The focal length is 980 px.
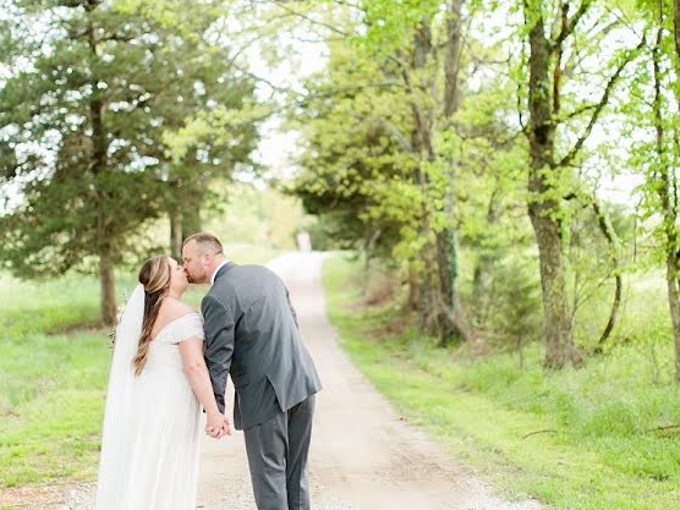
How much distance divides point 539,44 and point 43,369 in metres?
12.2

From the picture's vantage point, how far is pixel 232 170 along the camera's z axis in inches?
1136

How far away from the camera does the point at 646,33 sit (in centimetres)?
1395

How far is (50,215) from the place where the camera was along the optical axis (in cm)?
2581

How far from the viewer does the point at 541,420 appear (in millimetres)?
12295

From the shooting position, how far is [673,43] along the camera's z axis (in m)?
12.2

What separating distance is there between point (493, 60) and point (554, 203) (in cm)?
776

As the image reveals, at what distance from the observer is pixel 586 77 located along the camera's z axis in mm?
15497

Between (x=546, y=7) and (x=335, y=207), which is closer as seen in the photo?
(x=546, y=7)

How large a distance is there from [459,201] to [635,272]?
840cm

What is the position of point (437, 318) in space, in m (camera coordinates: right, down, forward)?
(2.34, 1.54, 23.72)

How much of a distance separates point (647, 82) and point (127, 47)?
16185mm

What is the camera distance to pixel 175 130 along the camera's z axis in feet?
88.8

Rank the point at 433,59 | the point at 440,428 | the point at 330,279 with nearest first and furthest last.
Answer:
the point at 440,428 → the point at 433,59 → the point at 330,279

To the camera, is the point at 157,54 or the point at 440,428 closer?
the point at 440,428

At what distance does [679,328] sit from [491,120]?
9002 mm

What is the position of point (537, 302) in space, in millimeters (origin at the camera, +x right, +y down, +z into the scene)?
(3533, 854, 17646)

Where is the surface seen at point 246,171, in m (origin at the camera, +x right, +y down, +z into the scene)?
(-2.81, -2.50, 29.27)

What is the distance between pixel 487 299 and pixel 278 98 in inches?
289

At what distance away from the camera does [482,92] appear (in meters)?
22.2

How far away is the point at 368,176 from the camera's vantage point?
28074 mm

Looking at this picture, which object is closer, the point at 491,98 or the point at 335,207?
the point at 491,98

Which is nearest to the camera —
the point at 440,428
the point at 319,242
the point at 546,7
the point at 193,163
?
the point at 440,428
